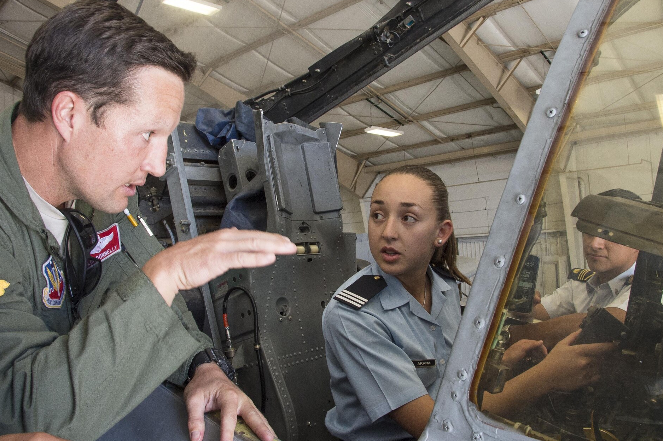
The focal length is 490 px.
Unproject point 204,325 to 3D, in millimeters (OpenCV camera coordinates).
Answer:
(-649, 541, 2513)

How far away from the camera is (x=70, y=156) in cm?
101

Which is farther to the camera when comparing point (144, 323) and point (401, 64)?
point (401, 64)

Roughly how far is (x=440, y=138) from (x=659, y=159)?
33.6 feet

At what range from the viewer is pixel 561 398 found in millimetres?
633

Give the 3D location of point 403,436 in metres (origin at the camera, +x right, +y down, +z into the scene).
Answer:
(0.18, 0.54, 1.23)

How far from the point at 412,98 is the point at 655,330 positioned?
8654 millimetres

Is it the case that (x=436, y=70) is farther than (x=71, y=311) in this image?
Yes

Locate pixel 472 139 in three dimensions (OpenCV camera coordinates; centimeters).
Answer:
(300, -171, 1037)

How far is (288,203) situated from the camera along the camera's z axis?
2354 mm

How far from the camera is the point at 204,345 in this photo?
125 centimetres

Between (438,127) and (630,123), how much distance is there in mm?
9725

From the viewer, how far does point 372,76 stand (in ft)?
9.86

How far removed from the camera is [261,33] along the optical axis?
285 inches

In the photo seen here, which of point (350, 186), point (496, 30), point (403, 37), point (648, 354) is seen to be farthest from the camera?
point (350, 186)

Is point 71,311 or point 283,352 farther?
point 283,352

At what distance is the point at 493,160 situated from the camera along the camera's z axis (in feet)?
35.2

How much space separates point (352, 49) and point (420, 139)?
8.07 metres

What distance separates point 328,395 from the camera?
2311mm

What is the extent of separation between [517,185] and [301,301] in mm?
1790

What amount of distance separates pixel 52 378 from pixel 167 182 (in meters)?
2.06

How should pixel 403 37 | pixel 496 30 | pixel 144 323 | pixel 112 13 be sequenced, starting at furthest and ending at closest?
pixel 496 30 → pixel 403 37 → pixel 112 13 → pixel 144 323

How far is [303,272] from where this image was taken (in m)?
2.39
